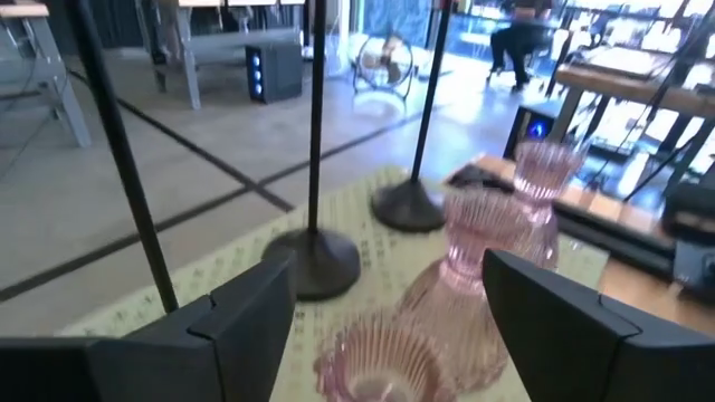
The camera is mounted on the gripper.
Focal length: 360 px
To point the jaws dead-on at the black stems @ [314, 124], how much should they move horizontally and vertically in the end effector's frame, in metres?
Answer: left by 0.04m, then up by 0.03m
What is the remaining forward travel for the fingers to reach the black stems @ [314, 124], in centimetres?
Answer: 10cm
